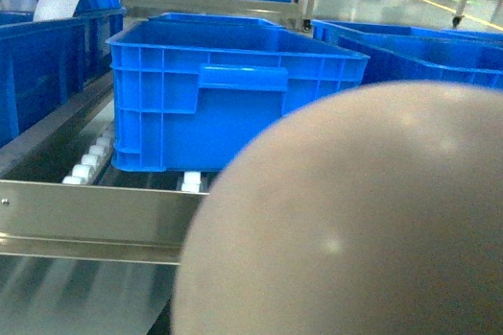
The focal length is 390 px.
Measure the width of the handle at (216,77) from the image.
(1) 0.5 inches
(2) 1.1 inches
(2)

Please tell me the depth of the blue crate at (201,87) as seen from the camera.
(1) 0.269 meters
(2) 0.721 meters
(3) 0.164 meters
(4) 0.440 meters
(4)

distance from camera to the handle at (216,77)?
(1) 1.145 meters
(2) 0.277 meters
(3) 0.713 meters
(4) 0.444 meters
(4)

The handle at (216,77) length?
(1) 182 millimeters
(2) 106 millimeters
(2)

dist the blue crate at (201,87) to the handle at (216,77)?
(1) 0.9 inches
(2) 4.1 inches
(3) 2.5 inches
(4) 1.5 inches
(1)

